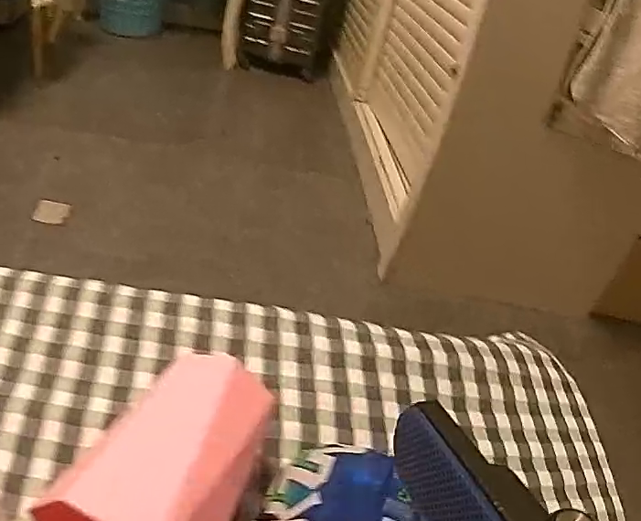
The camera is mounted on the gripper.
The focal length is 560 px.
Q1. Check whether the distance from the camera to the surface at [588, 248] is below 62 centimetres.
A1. No

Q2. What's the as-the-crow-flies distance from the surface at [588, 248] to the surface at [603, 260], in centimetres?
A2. Roughly 7.8 centimetres

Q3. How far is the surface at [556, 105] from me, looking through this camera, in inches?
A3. Roughly 39.8 inches

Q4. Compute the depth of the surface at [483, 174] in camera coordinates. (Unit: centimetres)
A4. Roughly 109.6 centimetres

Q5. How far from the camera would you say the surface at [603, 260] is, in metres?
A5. Roughly 1.277 metres

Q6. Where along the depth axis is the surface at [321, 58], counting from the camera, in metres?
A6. Roughly 2.185 metres

